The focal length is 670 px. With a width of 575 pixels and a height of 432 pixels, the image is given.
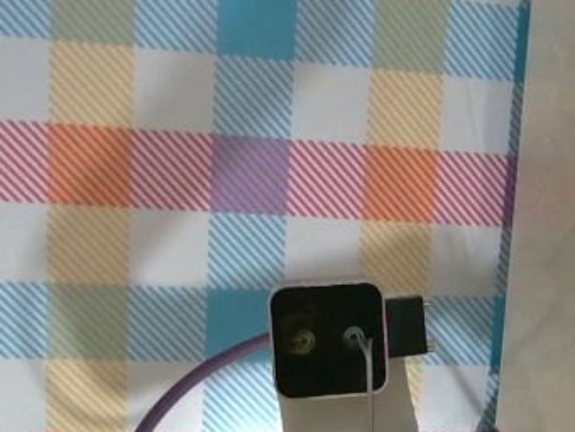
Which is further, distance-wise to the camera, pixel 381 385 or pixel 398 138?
pixel 398 138

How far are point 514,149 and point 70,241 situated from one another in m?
0.526

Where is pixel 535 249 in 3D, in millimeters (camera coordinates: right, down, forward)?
(255, 34, 660)

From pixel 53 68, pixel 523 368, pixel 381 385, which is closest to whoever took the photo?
pixel 381 385

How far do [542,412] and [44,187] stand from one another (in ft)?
1.889

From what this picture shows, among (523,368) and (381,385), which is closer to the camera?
(381,385)

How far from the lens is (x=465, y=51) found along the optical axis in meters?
0.780

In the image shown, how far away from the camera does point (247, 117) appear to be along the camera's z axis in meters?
0.768

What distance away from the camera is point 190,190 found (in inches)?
30.25

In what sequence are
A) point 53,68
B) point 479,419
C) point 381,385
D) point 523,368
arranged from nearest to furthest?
point 381,385, point 523,368, point 53,68, point 479,419

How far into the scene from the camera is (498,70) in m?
0.783

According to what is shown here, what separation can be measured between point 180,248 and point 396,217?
25.3cm

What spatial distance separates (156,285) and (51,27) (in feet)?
0.974

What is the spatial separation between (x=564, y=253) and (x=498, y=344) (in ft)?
0.780

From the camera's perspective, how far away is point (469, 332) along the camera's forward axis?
2.615ft

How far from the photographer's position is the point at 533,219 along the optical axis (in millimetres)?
670

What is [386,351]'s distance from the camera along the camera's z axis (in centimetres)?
24.3

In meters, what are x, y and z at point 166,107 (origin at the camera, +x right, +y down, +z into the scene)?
(-0.131, -0.118, 0.763)

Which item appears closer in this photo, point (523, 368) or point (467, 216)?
point (523, 368)

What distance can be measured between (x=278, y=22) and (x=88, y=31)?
0.204m

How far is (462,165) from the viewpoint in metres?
0.786

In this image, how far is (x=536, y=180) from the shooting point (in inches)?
26.24

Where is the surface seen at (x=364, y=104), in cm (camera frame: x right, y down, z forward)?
(9.1, -12.9, 77.5)
